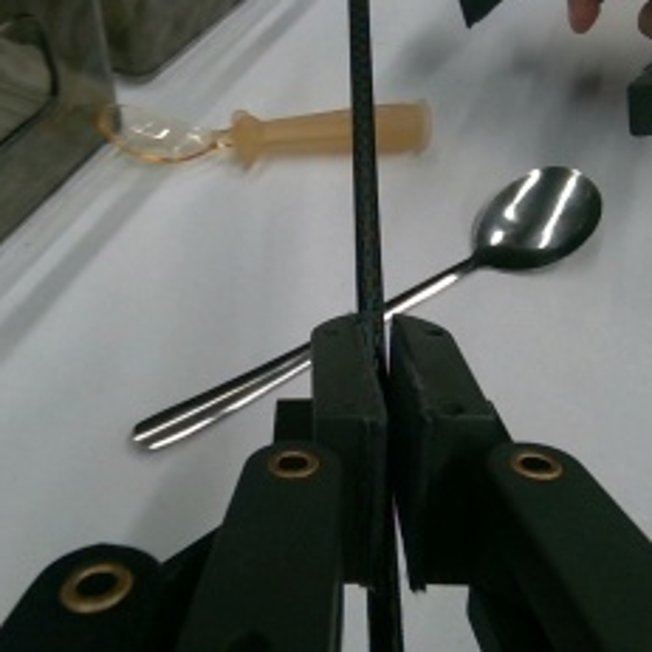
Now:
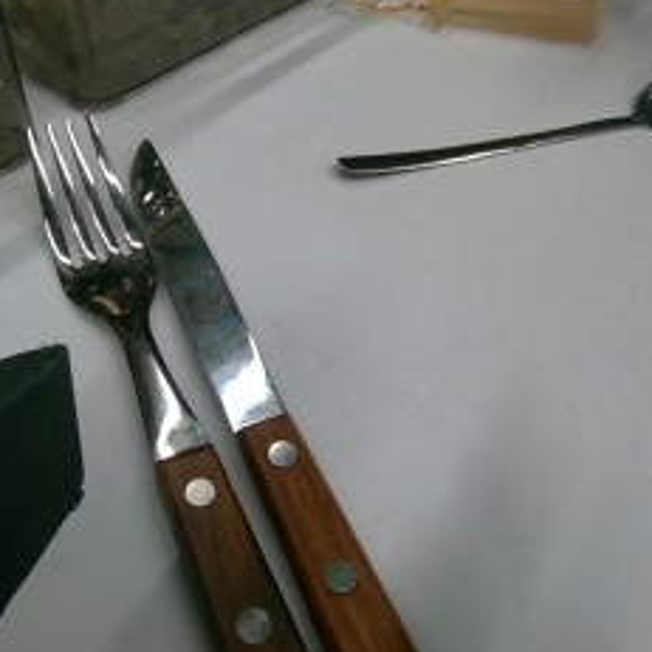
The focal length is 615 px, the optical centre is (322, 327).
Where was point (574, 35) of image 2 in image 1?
[402, 147]
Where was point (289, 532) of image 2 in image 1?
out of view
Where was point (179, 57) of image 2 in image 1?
out of view
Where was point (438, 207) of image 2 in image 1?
hidden
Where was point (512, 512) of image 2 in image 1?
out of view
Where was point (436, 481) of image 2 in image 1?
out of view
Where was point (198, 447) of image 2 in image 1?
out of view
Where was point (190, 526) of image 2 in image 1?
out of view
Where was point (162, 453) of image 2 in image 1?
out of view
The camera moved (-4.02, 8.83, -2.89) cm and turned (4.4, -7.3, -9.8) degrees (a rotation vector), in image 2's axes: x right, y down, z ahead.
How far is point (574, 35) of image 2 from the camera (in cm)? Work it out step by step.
Same point in image 1: (402, 147)
Lens distortion: small
Corrected for the turn = (402, 147) rotated by (-4.4, 7.3, 9.8) degrees = (507, 216)
Parallax in y = 216 - 35 = 181 px
Pixels from centre = 216 - 327 = -111 px
Depth = (focal length * move down - pixels from centre * move ahead) / parallax = (615 * 8.83 - (-111) * (-2.89)) / 181 = (5430.45 - 320.79) / 181 = 5109.66 / 181 = 28.2 cm
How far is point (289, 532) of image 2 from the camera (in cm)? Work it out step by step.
Same point in image 1: out of view, so can't triangulate
Estimated depth ~ 11.9 cm
